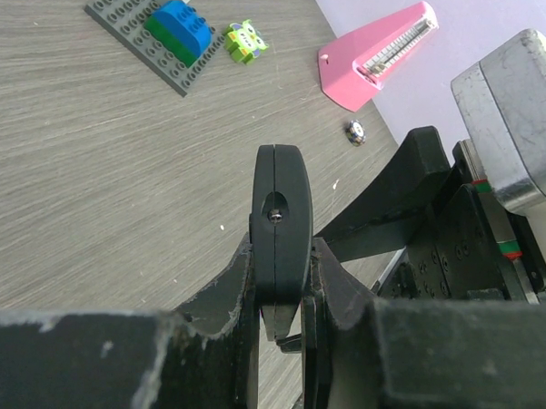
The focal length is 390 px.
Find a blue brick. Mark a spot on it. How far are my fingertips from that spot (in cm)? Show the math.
Where the fingertips would meet: pixel (286, 240), depth ~ 14.9 cm
Blue brick: pixel (175, 16), depth ~ 41.4 cm
Forward = object depth - fingertip depth = 41.4 - 14.9 = 26.5 cm
Right of the fingertips ~ -12.4 cm
Down from the fingertips ~ -20.5 cm
Total distance = sqrt(forward**2 + right**2 + down**2) = sqrt(26.5**2 + (-12.4)**2 + (-20.5)**2) = 35.7 cm
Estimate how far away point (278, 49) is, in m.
0.626
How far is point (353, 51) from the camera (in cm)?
65.5
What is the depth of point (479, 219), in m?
0.138
